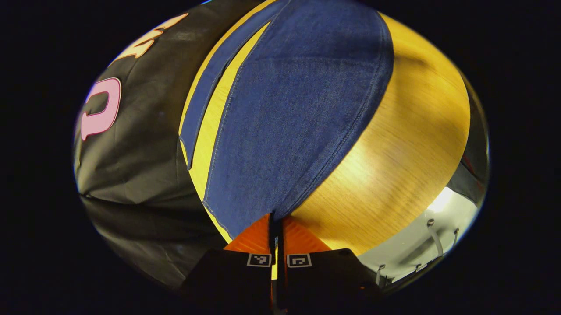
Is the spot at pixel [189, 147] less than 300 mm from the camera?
Nope
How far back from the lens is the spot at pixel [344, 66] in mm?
83 mm
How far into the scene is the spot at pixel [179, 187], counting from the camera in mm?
639 mm
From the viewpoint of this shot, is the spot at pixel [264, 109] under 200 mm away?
Yep
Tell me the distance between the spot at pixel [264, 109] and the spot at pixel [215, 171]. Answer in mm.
158 mm
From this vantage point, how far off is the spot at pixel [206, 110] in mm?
288 mm
